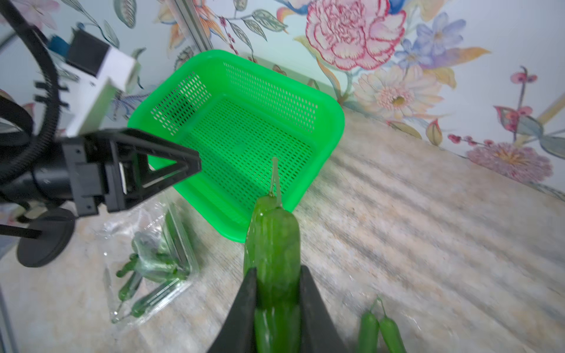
(1) Checking: how far is the spot at (364, 212) from my camera right now?
Solution: 344 millimeters
(2) does the spot at (504, 301) exceed 620 millimeters in distance from the camera
Solution: No
(3) What's the z-distance of the spot at (466, 124) from the camera?
Solution: 303 millimeters
(4) How far from the spot at (91, 315) is the spot at (364, 212)?
Solution: 503 millimeters
(5) Give the depth of the spot at (485, 174) relative to the camera.
Solution: 335 millimeters
(6) The spot at (412, 316) is how far from the camera?
Solution: 275 millimeters
(7) How far apart are the spot at (497, 305) and the spot at (504, 301) in real space, point to point?
Solution: 10 millimeters
